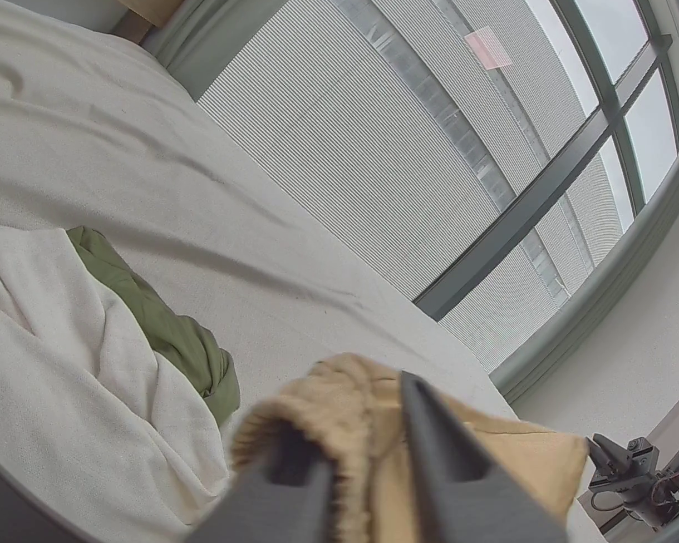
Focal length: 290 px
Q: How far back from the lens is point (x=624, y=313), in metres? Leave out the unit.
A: 1.392
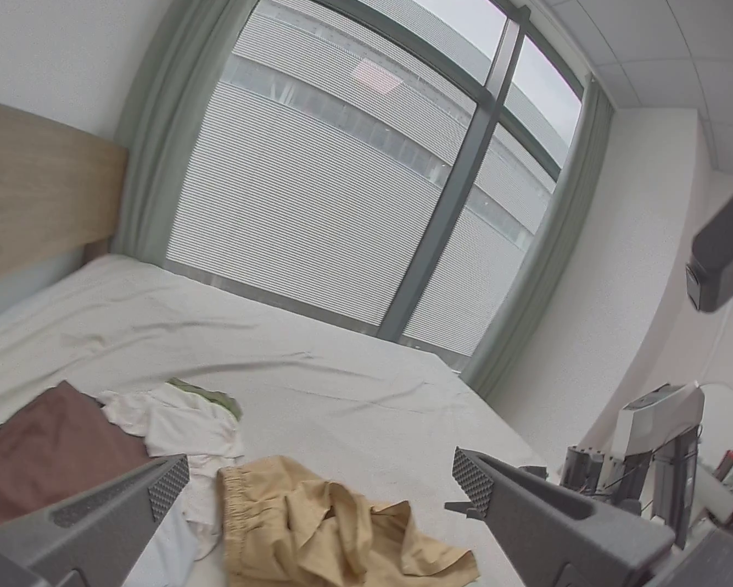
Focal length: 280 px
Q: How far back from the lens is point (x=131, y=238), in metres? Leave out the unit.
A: 0.970
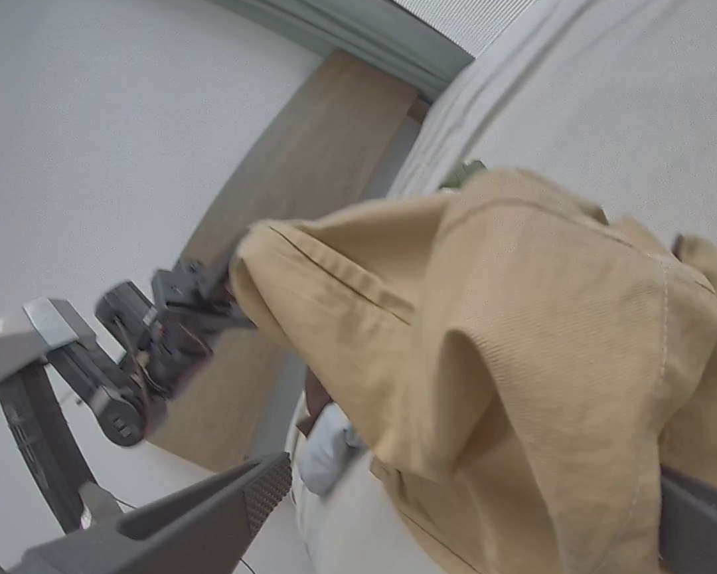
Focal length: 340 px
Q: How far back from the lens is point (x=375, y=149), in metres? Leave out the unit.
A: 1.182
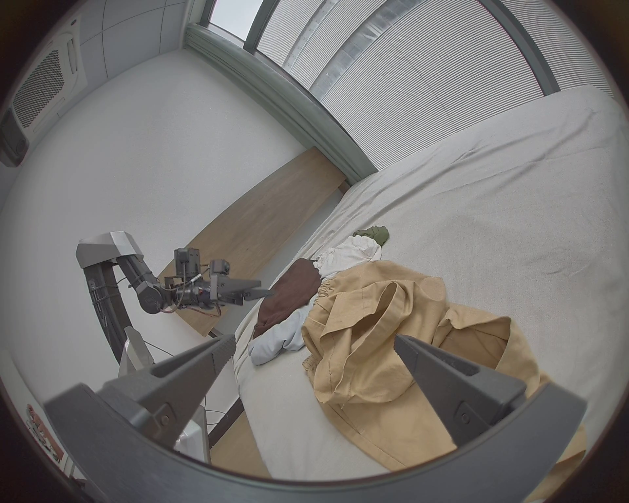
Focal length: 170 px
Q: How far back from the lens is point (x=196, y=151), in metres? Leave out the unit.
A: 0.867
